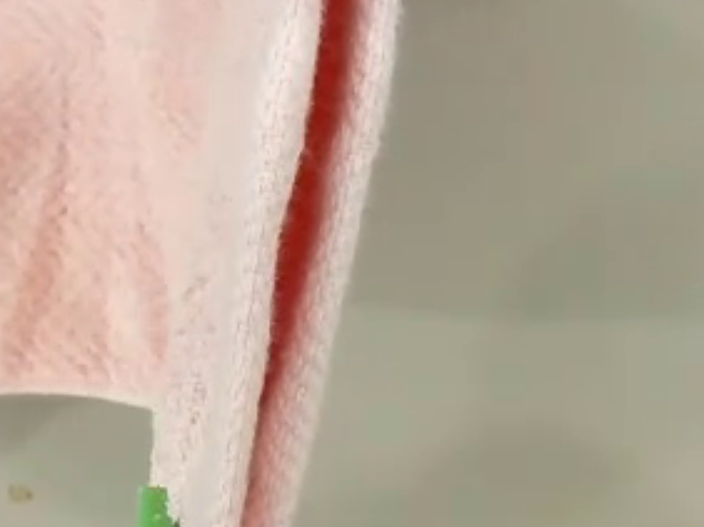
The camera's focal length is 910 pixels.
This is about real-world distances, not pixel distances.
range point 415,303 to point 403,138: 3.9 inches.
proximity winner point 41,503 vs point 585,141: Point 585,141.
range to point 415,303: 21.4 inches.
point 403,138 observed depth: 20.7 inches.
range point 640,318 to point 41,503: 16.5 inches.
